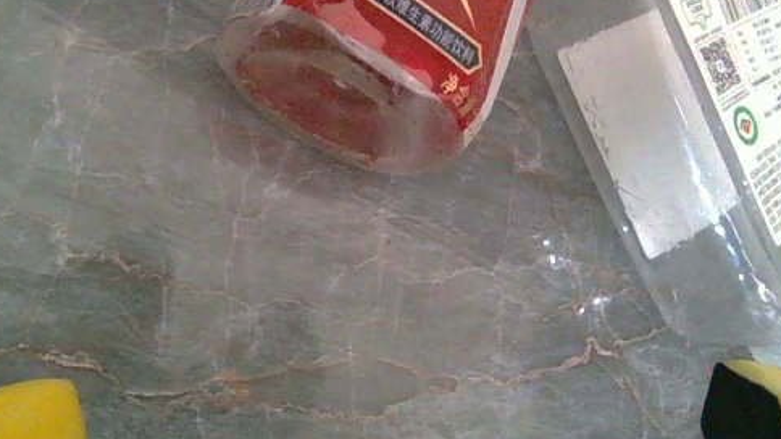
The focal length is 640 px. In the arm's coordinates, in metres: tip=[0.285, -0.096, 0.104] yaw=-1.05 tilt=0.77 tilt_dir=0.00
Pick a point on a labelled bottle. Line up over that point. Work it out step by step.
Labelled bottle: pixel (367, 37)
Where the gripper would land: (252, 346)
Error right in the image ≈ 0.009 m
Error up in the image ≈ 0.068 m
Image right, in the arm's axes = (cos(yaw), sin(yaw)) = (cos(-1.05), sin(-1.05)) = (0.498, -0.867)
Image up, in the arm's axes = (-sin(yaw), cos(yaw)) = (0.867, 0.498)
Move = error right × image right + error up × image up = 0.009 × (0.498, -0.867) + 0.068 × (0.867, 0.498) = (0.063, 0.026) m
Target = tip + move = (0.285, -0.096) + (0.063, 0.026) = (0.348, -0.070) m
Length of the move = √(0.063² + 0.026²) = 0.068 m
Already lined up (within 0.02 m)? 0.068 ≥ 0.02, so no
